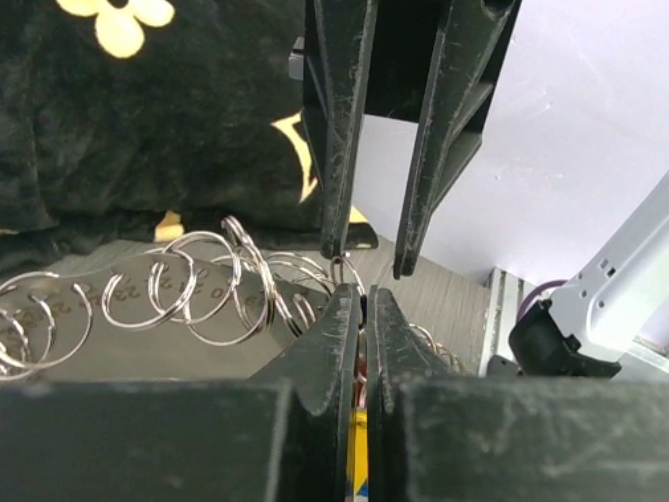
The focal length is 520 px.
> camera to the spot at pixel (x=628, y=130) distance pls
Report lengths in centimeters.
64 centimeters or so.
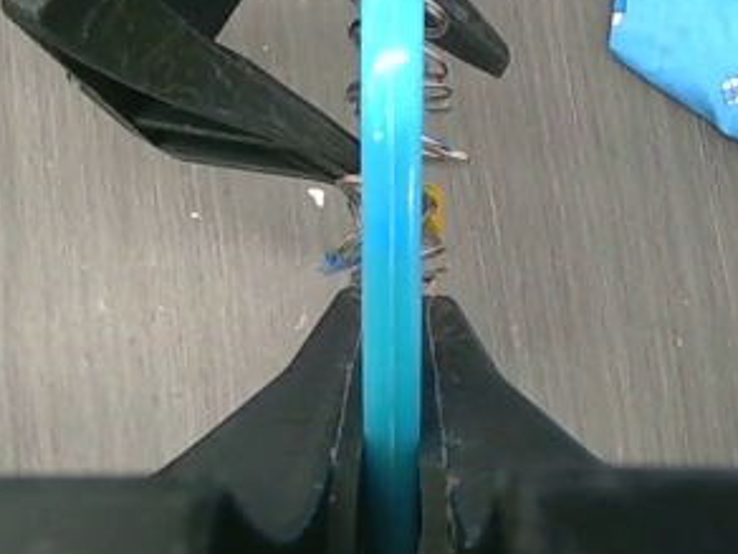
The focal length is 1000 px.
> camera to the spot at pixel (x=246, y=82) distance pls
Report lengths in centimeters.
24 centimeters or so.
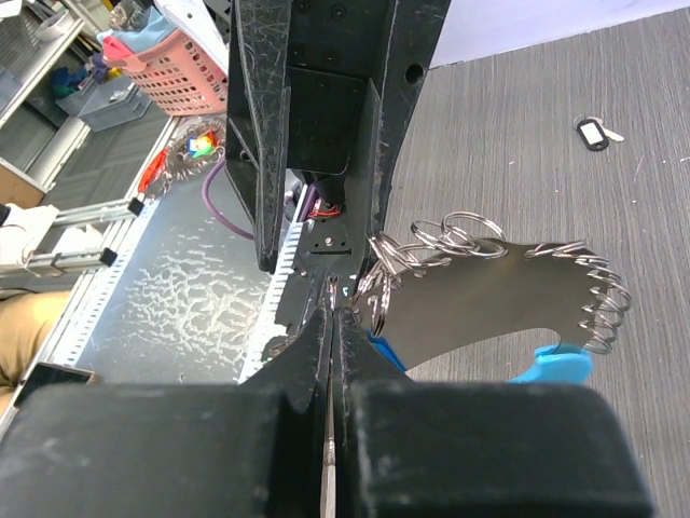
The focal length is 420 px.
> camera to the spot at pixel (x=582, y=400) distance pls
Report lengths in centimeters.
3 centimeters or so.
